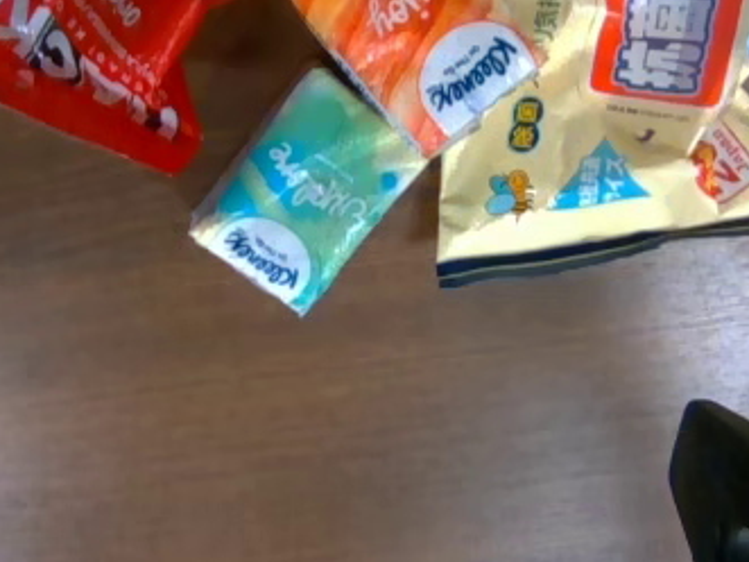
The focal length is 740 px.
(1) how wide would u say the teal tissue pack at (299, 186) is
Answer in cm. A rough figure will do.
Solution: about 7 cm
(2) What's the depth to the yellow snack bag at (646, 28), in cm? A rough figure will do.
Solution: about 24 cm
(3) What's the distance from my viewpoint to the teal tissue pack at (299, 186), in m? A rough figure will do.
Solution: about 0.25 m
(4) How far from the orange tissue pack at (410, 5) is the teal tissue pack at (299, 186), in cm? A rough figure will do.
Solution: about 7 cm
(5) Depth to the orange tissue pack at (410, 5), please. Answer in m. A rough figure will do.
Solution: about 0.23 m
